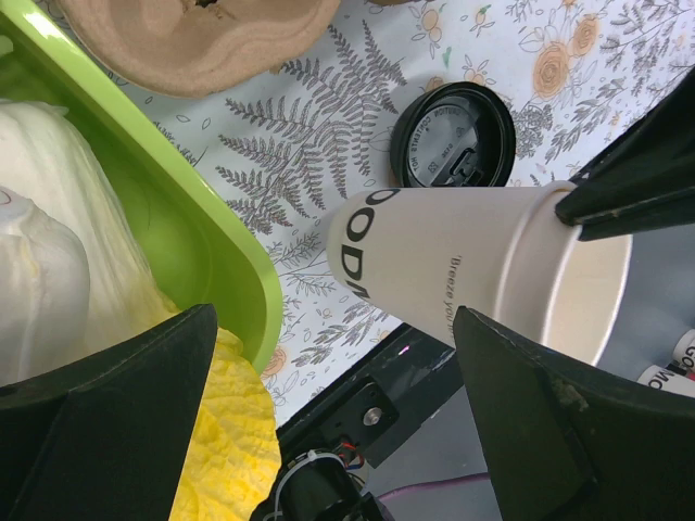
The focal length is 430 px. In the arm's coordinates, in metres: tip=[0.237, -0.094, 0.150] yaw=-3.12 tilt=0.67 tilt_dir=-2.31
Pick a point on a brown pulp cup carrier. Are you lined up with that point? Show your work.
Brown pulp cup carrier: pixel (175, 48)
Where the gripper would land if lowered straight down: (277, 259)
Gap right in the image ≈ -0.028 m
Gap up in the image ≈ 0.089 m
Image right, in the arm's axes = (cos(yaw), sin(yaw)) = (cos(-3.12), sin(-3.12)) = (-1.000, -0.022)
Image up, in the arm's axes = (-sin(yaw), cos(yaw)) = (0.022, -1.000)
Move = gap right * image right + gap up * image up = -0.028 * (-1.000, -0.022) + 0.089 * (0.022, -1.000) = (0.030, -0.088) m
New position = tip + move = (0.237, -0.094) + (0.030, -0.088) = (0.267, -0.182) m
Distance to move = sqrt(0.030^2 + (-0.088)^2) = 0.093 m
Lined up (within 0.02 m)? 0.093 >= 0.02, so no
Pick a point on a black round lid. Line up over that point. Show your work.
Black round lid: pixel (454, 138)
Where the gripper would land if lowered straight down: (277, 259)
Gap right in the image ≈ 0.156 m
Gap up in the image ≈ 0.039 m
Image right, in the arm's axes = (cos(yaw), sin(yaw)) = (cos(-3.12), sin(-3.12)) = (-1.000, -0.022)
Image up, in the arm's axes = (-sin(yaw), cos(yaw)) = (0.022, -1.000)
Move = gap right * image right + gap up * image up = 0.156 * (-1.000, -0.022) + 0.039 * (0.022, -1.000) = (-0.155, -0.042) m
New position = tip + move = (0.237, -0.094) + (-0.155, -0.042) = (0.082, -0.136) m
Distance to move = sqrt((-0.155)^2 + (-0.042)^2) = 0.161 m
Lined up before moving (within 0.02 m)? 0.161 >= 0.02, so no
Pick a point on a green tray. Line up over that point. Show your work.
Green tray: pixel (203, 255)
Where the gripper would land if lowered straight down: (277, 259)
Gap right in the image ≈ -0.022 m
Gap up in the image ≈ -0.018 m
Image right, in the arm's axes = (cos(yaw), sin(yaw)) = (cos(-3.12), sin(-3.12)) = (-1.000, -0.022)
Image up, in the arm's axes = (-sin(yaw), cos(yaw)) = (0.022, -1.000)
Move = gap right * image right + gap up * image up = -0.022 * (-1.000, -0.022) + (-0.018) * (0.022, -1.000) = (0.022, 0.018) m
New position = tip + move = (0.237, -0.094) + (0.022, 0.018) = (0.259, -0.076) m
Distance to move = sqrt(0.022^2 + 0.018^2) = 0.028 m
Lined up before moving (within 0.02 m)? 0.028 >= 0.02, so no
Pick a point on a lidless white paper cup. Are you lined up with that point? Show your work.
Lidless white paper cup: pixel (424, 252)
Where the gripper would land if lowered straight down: (277, 259)
Gap right in the image ≈ 0.049 m
Gap up in the image ≈ 0.010 m
Image right, in the arm's axes = (cos(yaw), sin(yaw)) = (cos(-3.12), sin(-3.12)) = (-1.000, -0.022)
Image up, in the arm's axes = (-sin(yaw), cos(yaw)) = (0.022, -1.000)
Move = gap right * image right + gap up * image up = 0.049 * (-1.000, -0.022) + 0.010 * (0.022, -1.000) = (-0.049, -0.011) m
New position = tip + move = (0.237, -0.094) + (-0.049, -0.011) = (0.188, -0.105) m
Distance to move = sqrt((-0.049)^2 + (-0.011)^2) = 0.050 m
Lined up (within 0.02 m)? 0.050 >= 0.02, so no
